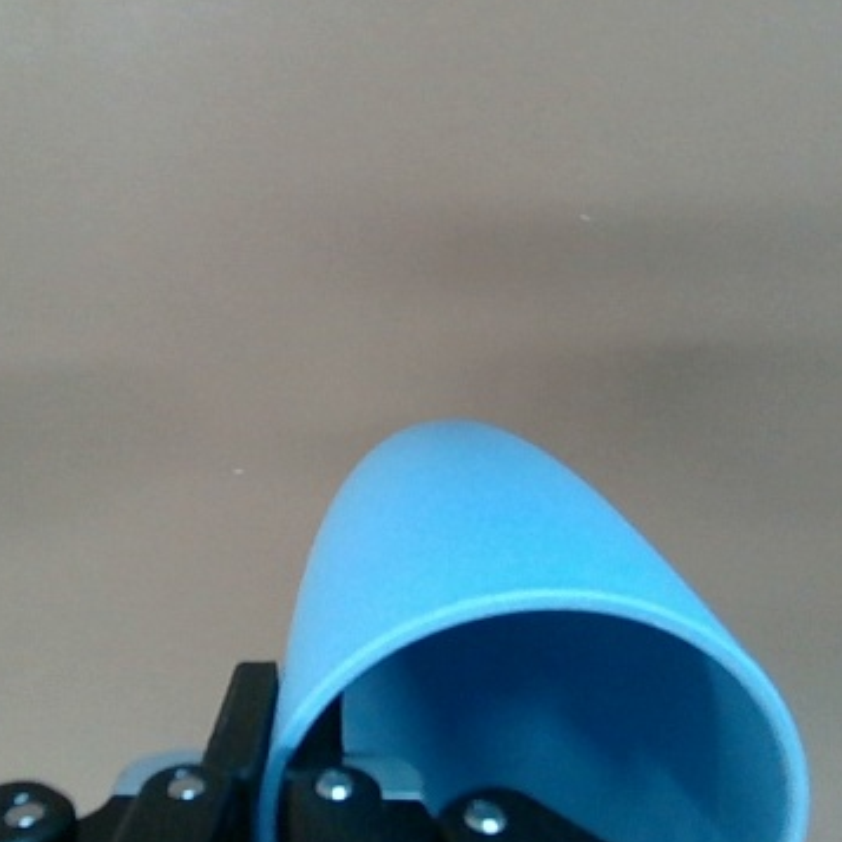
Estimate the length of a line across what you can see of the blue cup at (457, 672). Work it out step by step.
True size ≈ 6.8 cm
Edges: (283, 670), (767, 677)
Size in the image = √((767 − 283)² + (677 − 670)²) = 484 px
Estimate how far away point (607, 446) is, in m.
0.444
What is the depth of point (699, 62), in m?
0.384
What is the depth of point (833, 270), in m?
0.416
